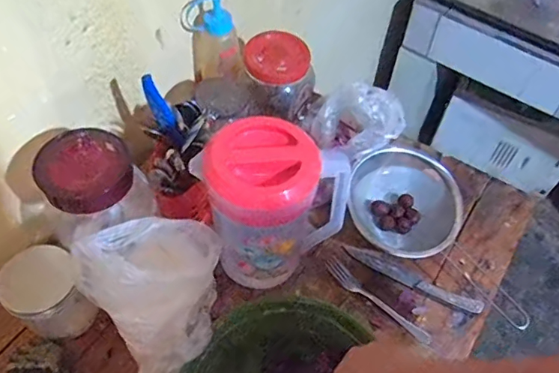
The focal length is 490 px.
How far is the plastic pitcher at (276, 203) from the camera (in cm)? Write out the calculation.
Edges: (269, 116), (269, 289)
True size ≈ 21.6 cm
Apparent size = 289 - 116 = 173 px
Depth = focal length * true size / apparent size = 490 * 21.6 / 173 = 61.2 cm
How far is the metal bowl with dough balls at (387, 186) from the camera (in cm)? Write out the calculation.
Edges: (347, 204), (463, 204)
True size ≈ 17.4 cm
Apparent size = 463 - 347 = 116 px
Depth = focal length * true size / apparent size = 490 * 17.4 / 116 = 73.5 cm
